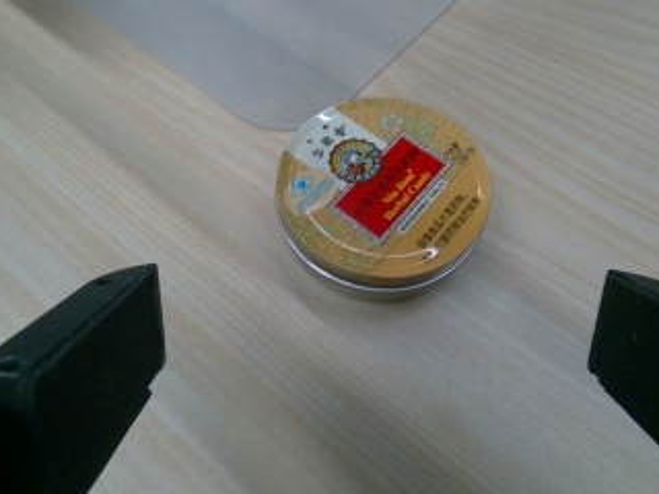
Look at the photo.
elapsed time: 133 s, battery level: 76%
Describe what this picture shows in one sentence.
A round gold tin with a red label sits on a pale table near a translucent sheet, with dark gripper fingers at the left and right edges.

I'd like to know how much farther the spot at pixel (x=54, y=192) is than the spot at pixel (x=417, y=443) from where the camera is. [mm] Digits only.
37

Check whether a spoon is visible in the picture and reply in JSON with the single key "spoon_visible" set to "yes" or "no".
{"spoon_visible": "no"}

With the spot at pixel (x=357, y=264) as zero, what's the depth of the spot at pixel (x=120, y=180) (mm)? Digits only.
40

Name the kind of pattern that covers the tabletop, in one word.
Woodgrain

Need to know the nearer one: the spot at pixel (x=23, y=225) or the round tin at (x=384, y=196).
round tin at (x=384, y=196)

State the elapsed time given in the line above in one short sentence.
The elapsed time is 133 s.

